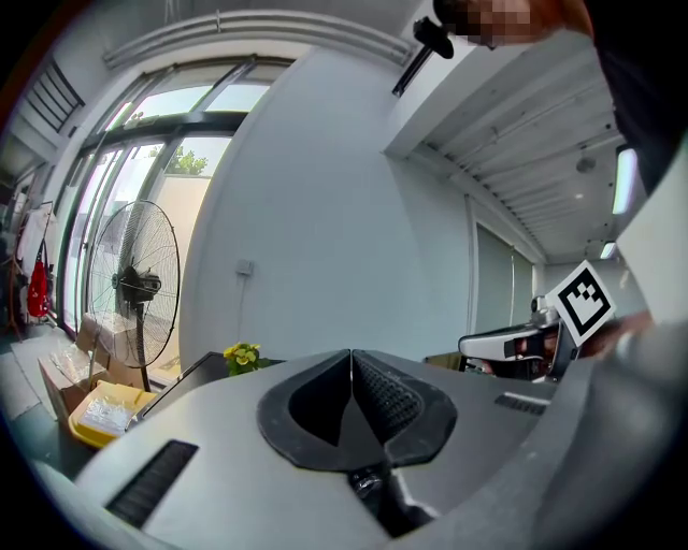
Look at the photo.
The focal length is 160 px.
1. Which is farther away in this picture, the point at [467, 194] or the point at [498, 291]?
The point at [498, 291]
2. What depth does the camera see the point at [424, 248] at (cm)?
Around 126 cm
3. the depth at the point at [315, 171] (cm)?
Around 101 cm
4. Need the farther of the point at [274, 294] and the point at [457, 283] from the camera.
The point at [457, 283]
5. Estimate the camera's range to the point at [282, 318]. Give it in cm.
Around 88 cm
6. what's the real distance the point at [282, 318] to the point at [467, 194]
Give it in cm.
Around 228 cm
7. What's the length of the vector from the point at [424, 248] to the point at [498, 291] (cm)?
Around 188 cm
